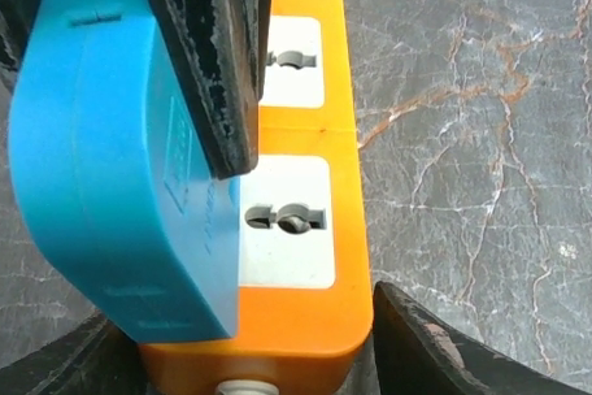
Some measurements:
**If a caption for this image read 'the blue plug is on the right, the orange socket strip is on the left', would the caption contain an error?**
yes

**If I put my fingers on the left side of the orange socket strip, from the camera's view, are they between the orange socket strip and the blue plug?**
yes

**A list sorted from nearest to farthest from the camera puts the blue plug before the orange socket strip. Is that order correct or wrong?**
correct

